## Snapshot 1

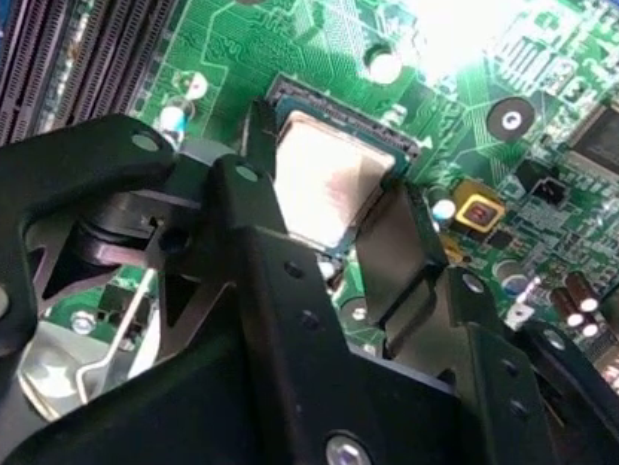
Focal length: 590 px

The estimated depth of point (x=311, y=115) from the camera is 0.147 m.
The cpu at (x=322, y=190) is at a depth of 0.157 m.
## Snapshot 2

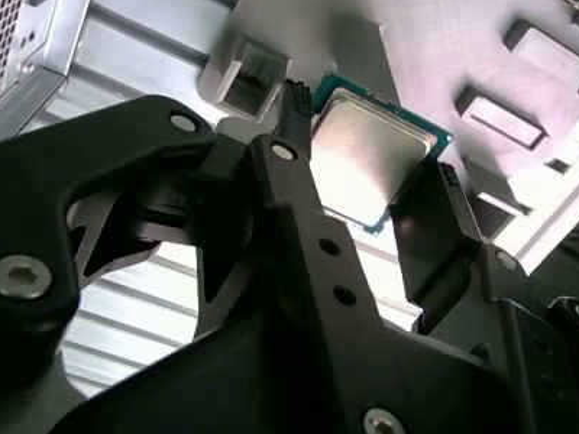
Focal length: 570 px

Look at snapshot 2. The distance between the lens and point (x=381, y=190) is 0.153 m.
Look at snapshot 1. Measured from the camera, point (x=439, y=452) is 0.082 m away.
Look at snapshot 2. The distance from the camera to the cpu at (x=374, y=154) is 0.147 m.
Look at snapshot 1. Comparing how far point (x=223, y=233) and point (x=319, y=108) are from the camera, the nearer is point (x=223, y=233).
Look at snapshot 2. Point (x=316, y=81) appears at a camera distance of 0.337 m.
